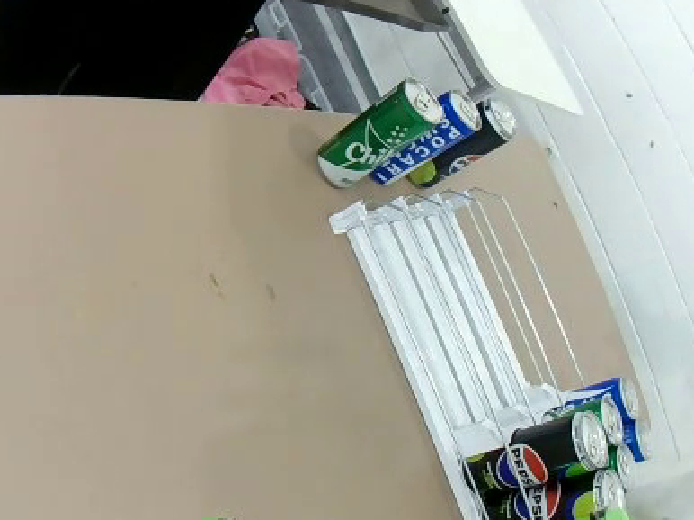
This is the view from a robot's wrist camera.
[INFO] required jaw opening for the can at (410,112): 1.7 inches.
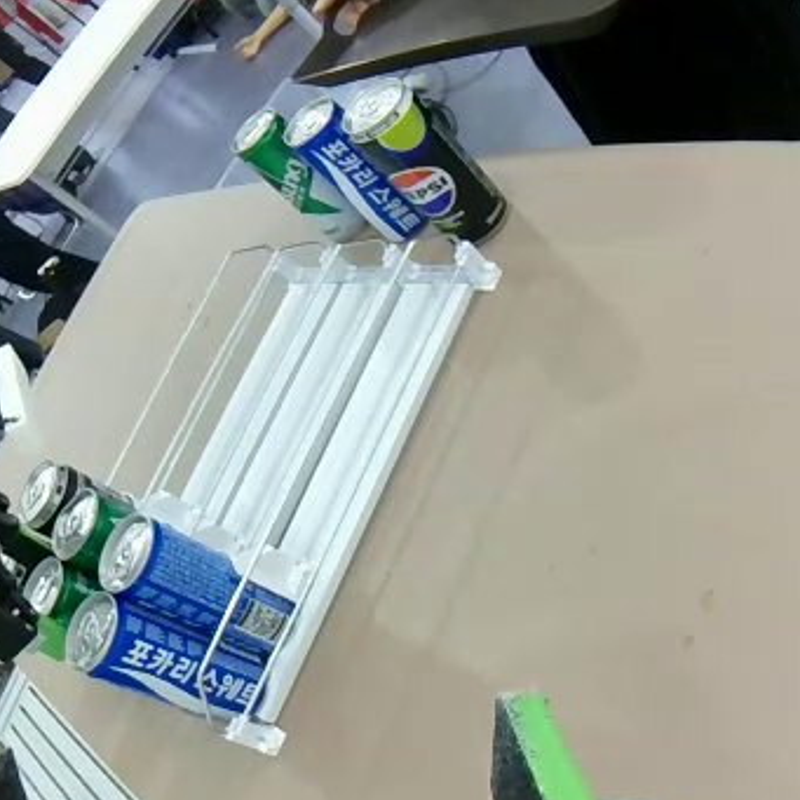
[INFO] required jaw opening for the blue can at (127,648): 1.8 inches.
